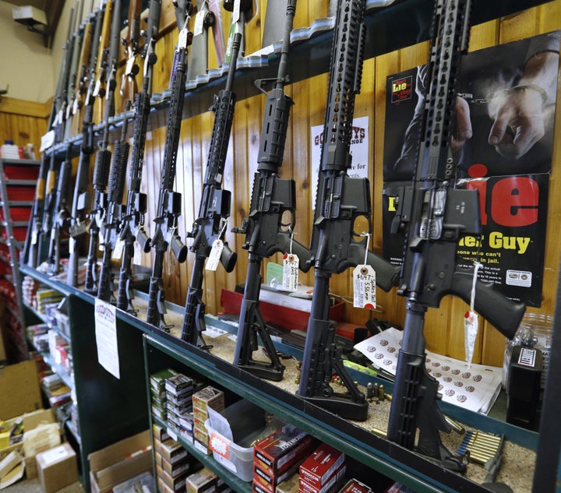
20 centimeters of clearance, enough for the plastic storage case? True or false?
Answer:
true
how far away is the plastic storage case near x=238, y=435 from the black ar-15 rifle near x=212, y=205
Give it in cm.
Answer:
Straight line: 51.1 centimeters.
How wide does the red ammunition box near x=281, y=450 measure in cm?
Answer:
About 7.3 centimeters.
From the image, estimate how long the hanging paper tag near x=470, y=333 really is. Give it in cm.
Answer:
Roughly 7.2 centimeters.
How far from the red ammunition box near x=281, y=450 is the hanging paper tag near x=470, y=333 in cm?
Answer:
Best guess: 43.9 centimeters.
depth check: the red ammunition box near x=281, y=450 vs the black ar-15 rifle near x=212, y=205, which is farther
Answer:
The black ar-15 rifle lies farther out.
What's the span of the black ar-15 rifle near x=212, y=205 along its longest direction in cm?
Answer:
Looks like 77.9 centimeters.
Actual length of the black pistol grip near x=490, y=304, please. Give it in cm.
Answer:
Probably 10.7 centimeters.
